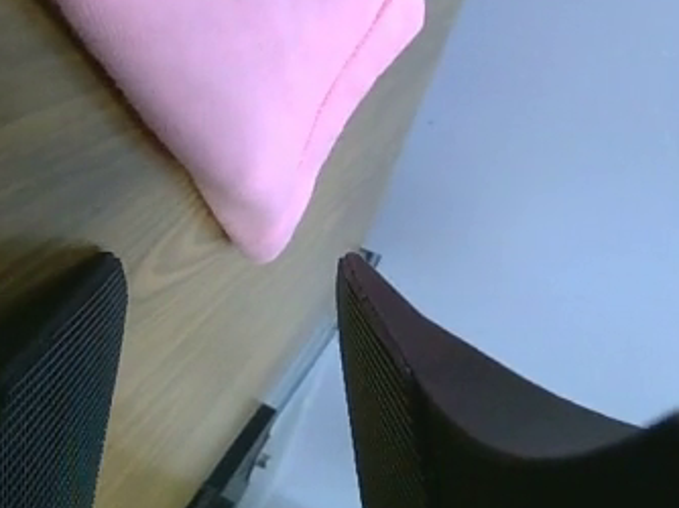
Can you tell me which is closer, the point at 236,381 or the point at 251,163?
the point at 251,163

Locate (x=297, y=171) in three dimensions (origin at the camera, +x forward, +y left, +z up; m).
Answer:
(0.215, 0.012, 0.022)

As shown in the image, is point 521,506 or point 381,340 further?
point 381,340

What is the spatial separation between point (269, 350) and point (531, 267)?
32.5 centimetres

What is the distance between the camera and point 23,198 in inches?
4.07

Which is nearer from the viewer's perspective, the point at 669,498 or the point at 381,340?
the point at 669,498

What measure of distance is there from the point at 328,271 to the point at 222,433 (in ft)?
0.446

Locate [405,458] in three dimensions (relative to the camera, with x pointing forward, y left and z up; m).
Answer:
(0.085, -0.007, -0.021)

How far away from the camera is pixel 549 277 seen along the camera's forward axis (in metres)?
0.657

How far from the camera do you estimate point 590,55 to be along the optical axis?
576 millimetres

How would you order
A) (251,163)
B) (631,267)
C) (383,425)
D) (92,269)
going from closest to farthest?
(383,425), (92,269), (251,163), (631,267)

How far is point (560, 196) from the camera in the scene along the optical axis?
0.627 meters

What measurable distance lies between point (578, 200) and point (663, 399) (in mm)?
189

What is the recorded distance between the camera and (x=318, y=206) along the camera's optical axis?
341 mm

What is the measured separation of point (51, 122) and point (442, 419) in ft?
0.205

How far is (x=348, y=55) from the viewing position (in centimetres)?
22.0

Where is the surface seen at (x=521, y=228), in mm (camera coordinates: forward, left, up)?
(644, -141, 21)

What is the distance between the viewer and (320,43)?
19.5 centimetres

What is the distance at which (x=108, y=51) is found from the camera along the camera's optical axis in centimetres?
10.4

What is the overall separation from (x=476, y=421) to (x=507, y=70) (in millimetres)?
546

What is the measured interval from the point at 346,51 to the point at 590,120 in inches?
16.63

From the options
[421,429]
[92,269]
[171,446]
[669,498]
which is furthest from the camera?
[171,446]

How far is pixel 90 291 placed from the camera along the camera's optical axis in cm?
12.4
